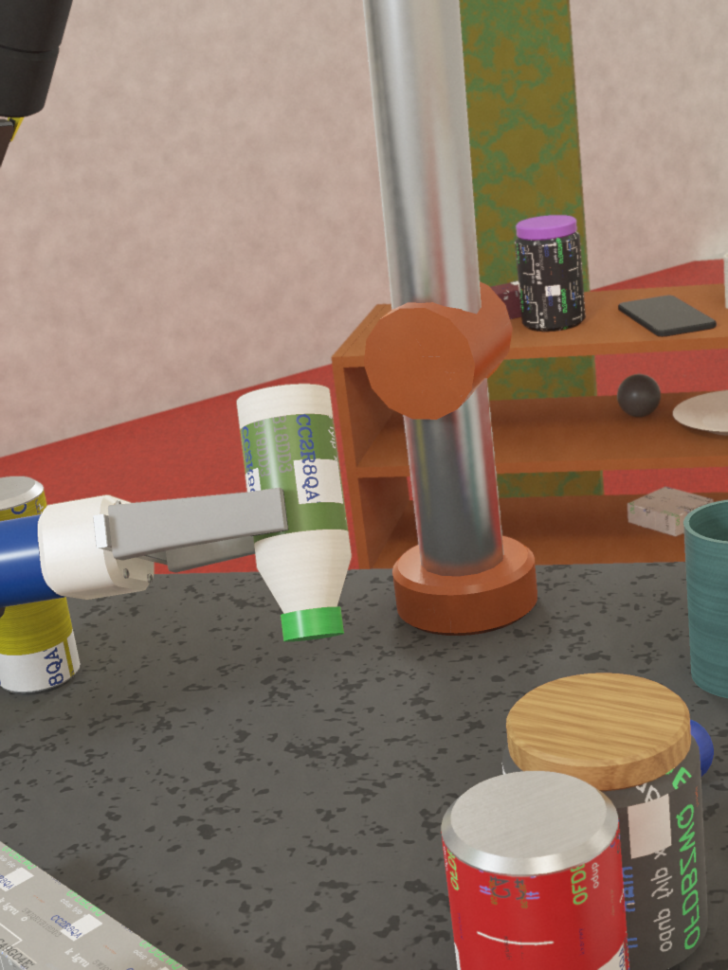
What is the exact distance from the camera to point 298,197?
14.175ft

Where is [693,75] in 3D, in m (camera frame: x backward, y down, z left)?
(-4.969, -1.344, -1.080)

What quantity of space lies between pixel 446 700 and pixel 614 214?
4229 millimetres

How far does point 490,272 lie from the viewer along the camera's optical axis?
2.674m

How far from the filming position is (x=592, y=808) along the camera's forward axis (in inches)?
22.15

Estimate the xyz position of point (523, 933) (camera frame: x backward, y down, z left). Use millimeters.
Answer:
(-546, 162, -57)

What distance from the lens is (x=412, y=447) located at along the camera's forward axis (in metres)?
0.967

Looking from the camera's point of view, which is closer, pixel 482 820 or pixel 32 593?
pixel 482 820

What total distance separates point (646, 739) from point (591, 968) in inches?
4.15

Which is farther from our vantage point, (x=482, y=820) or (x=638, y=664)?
(x=638, y=664)

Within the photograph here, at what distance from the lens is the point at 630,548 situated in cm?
190.3

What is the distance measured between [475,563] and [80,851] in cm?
32.0

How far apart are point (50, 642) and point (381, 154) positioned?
36.9 cm

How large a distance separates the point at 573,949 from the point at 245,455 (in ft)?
1.005

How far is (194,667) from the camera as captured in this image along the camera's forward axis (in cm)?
98.5

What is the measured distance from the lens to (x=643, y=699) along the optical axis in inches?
25.79

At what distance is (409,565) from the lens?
101.0 centimetres

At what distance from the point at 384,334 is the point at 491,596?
0.182 metres

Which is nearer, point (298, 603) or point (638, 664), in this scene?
point (298, 603)

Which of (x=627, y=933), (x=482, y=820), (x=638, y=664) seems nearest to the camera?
(x=482, y=820)

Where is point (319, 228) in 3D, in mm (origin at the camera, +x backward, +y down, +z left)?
(-4382, -741, 127)

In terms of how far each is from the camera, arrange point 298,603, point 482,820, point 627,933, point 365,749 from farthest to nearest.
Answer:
point 365,749 → point 298,603 → point 627,933 → point 482,820

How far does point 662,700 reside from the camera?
65.2 cm
